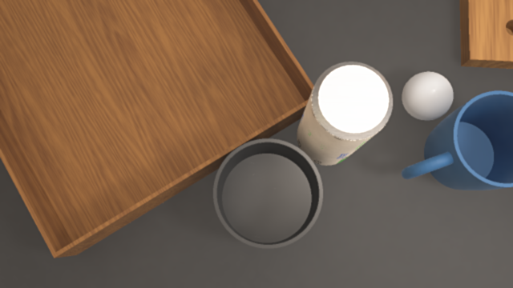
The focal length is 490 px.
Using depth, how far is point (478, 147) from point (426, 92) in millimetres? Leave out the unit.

81

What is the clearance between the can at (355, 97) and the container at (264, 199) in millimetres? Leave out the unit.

8

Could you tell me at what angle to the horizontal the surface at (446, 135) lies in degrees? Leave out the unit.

89

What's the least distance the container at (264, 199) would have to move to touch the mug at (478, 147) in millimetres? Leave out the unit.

69

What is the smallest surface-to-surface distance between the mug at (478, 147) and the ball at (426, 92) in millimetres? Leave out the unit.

3

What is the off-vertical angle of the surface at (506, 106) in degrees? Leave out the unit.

1

